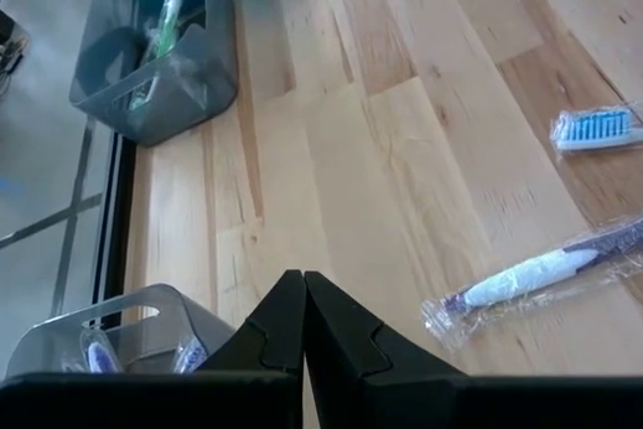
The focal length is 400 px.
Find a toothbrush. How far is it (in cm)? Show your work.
Position in the image: (544, 270)
Endpoints: (551, 250), (563, 280)
Size in the image = √((563 − 551)² + (280 − 250)²) = 32 px
Real size ≈ 1.5 cm
Distance = focal length × real size / size in the image = 400 × 1.5 / 32 = 18.8 cm
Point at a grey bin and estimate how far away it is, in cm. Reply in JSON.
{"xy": [183, 84], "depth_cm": 36.2}
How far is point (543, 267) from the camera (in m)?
0.199
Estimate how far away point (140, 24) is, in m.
0.494
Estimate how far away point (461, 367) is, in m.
0.203
